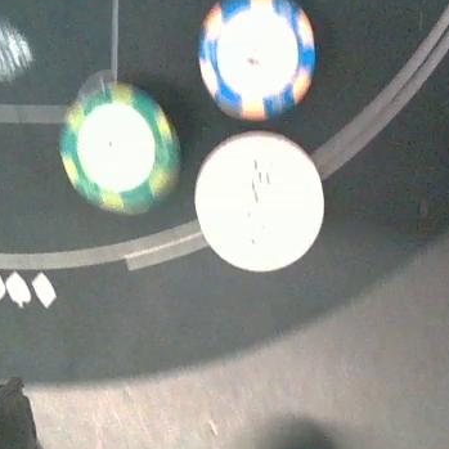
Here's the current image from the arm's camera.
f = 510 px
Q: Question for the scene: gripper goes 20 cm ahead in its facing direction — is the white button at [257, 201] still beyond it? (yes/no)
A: No.
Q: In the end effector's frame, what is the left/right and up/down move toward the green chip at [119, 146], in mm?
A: Left: 45 mm, up: 23 mm.
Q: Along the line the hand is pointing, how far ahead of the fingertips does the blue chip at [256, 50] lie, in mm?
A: 112 mm.
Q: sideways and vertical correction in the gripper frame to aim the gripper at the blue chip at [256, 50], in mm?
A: Right: 2 mm, up: 53 mm.
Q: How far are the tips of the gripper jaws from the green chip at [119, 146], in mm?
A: 111 mm.
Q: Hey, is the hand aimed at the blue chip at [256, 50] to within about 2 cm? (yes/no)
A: No.
